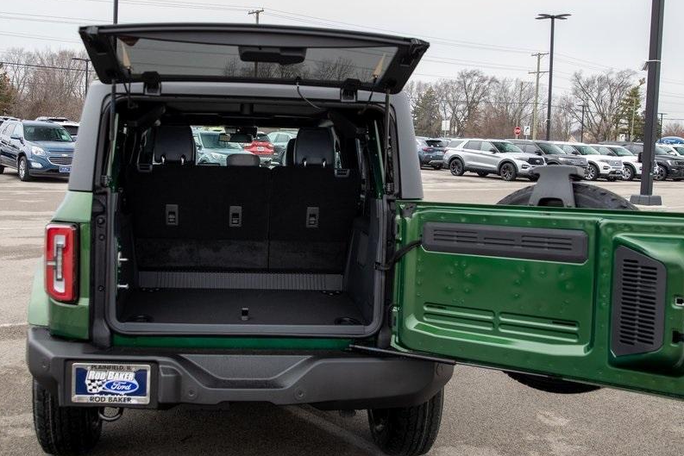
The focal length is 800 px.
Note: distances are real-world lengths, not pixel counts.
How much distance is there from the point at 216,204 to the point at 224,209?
6cm

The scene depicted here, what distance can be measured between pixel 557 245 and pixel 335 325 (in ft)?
3.75

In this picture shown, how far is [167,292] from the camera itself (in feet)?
16.1

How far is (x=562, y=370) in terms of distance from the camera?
308 cm

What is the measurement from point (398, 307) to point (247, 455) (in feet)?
3.93

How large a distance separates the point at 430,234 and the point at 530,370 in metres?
0.67

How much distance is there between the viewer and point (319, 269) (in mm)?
5144

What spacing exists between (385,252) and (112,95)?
144 centimetres

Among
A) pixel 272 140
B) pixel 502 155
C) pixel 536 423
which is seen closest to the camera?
pixel 536 423

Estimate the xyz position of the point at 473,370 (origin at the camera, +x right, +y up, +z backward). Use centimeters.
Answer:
(97, -105, -597)

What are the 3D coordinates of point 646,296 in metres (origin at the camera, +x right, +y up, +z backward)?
(1.09, -0.24, -2.89)

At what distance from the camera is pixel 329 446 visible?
423 centimetres

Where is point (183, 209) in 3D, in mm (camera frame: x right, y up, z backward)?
(-979, 112, -4915)

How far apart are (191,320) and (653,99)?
12.8 m

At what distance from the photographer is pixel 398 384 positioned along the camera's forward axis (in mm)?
3474

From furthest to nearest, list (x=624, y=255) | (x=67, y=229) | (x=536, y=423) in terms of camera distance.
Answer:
(x=536, y=423), (x=67, y=229), (x=624, y=255)

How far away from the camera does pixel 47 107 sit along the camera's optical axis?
77.3 m

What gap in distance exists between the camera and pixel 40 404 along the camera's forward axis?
12.2 feet

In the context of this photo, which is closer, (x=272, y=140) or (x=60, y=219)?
(x=60, y=219)

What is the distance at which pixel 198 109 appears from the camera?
4723 millimetres

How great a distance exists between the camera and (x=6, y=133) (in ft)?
82.0

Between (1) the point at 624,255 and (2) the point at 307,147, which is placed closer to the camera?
(1) the point at 624,255

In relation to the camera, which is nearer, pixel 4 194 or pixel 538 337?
pixel 538 337
